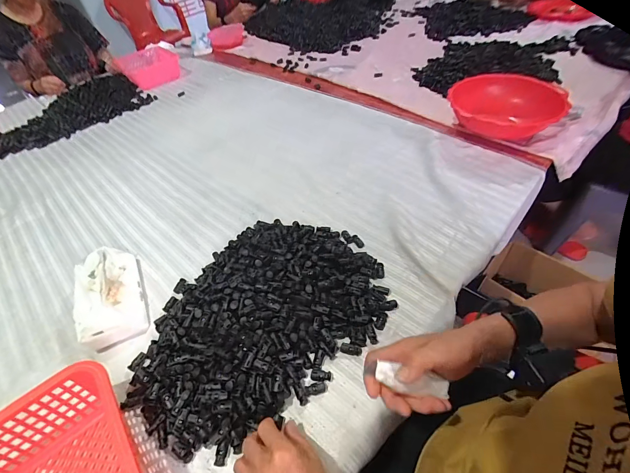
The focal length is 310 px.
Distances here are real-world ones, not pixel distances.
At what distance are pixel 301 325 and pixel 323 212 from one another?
0.835ft

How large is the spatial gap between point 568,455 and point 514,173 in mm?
575

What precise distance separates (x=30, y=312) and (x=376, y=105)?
0.928 meters

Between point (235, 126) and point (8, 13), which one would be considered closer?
point (235, 126)

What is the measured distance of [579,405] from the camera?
0.256 m

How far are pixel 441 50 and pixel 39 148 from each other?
1.394 m

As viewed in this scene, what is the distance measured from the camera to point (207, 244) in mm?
603

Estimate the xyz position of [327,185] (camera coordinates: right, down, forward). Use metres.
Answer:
(0.028, -0.111, 0.677)

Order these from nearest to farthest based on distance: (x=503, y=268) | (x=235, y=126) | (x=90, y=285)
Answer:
(x=90, y=285), (x=235, y=126), (x=503, y=268)

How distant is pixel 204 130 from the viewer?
2.824 feet

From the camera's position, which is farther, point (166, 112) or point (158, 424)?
point (166, 112)

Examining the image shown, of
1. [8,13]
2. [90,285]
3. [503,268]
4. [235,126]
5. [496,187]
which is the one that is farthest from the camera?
[8,13]

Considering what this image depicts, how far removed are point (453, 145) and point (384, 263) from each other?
38.7 centimetres

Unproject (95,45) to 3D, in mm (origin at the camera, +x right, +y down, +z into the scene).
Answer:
(-961, -834, 1369)

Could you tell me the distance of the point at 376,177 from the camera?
68.3 centimetres

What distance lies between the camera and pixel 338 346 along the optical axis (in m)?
0.451

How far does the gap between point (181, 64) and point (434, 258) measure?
1.267m

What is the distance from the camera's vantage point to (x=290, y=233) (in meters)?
0.564

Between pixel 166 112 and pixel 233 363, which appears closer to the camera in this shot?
pixel 233 363

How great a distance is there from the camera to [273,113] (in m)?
0.901

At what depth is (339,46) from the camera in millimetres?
1274

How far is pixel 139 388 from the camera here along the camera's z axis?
424 millimetres

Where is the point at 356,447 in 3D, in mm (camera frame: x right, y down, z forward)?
(50, 250, 372)
